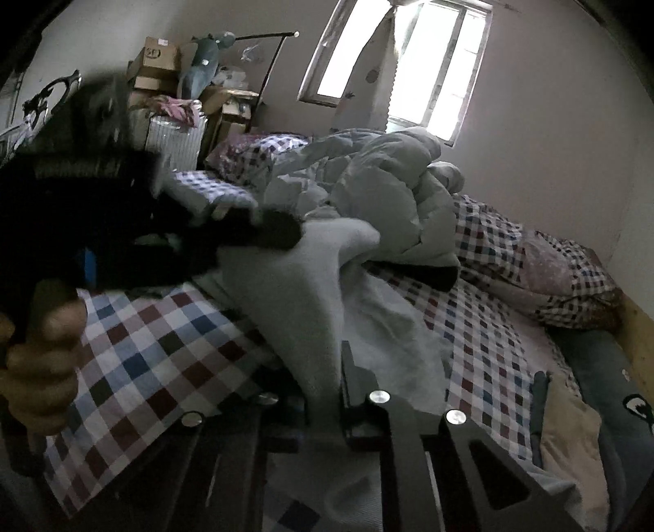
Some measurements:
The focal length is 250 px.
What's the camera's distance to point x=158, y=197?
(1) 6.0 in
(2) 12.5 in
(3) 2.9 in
(3)

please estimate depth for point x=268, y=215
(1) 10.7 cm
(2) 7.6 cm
(1)

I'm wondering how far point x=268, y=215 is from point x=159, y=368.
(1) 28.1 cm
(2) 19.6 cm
(2)

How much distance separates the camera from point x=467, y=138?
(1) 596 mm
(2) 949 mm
(2)

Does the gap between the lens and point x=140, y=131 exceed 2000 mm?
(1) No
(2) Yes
(1)

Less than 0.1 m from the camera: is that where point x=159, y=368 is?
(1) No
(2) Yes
(1)

